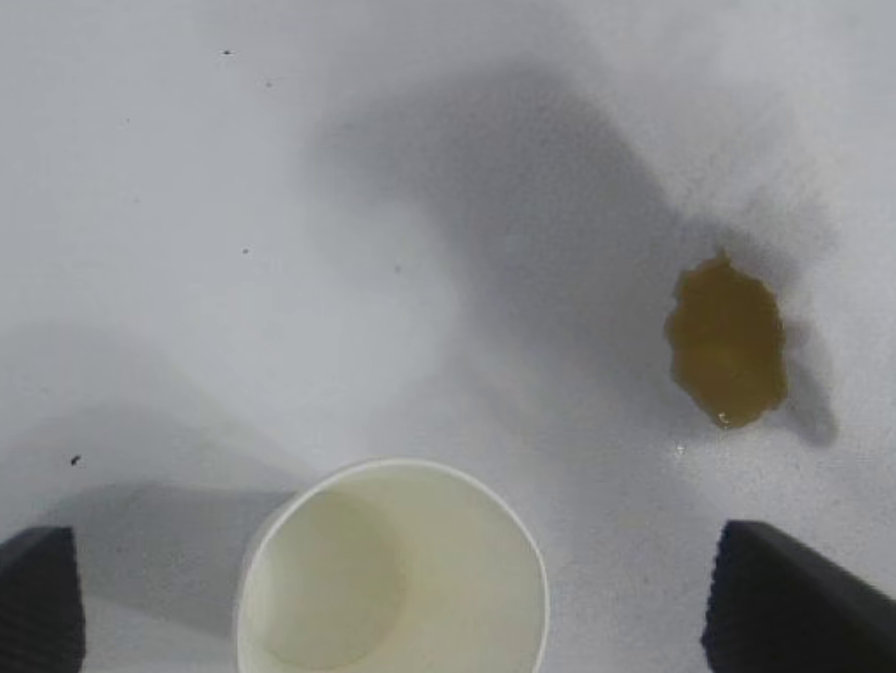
Q1. Up or down in the image: which way must the white paper cup move to reach the yellowish-brown stain?
A1. up

Q2. Is the width of the yellowish-brown stain over 0.083 m?
A2. no

Q3. If the robot picked up the white paper cup, would it need to carry it left or right to reach the yellowish-brown stain?
A3. right

